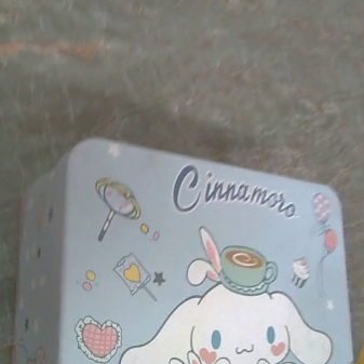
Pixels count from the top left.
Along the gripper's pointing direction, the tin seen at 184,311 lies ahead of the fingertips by 75 mm.
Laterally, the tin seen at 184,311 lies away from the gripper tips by 5 mm to the right.
